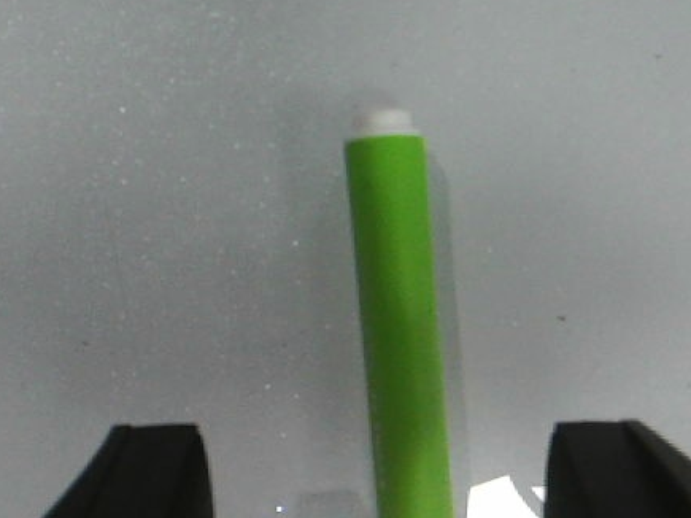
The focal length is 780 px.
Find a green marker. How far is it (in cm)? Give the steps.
Location: (386, 159)
Edge pixels: (368, 394), (443, 387)
Span in the image = √((443 - 368)² + (394 - 387)²) = 75 px
Real span ≈ 1.5 cm
Depth = focal length × real span / span in the image = 780 × 1.5 / 75 = 15.6 cm
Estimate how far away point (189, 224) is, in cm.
16.5
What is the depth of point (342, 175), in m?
0.163
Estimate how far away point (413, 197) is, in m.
0.150
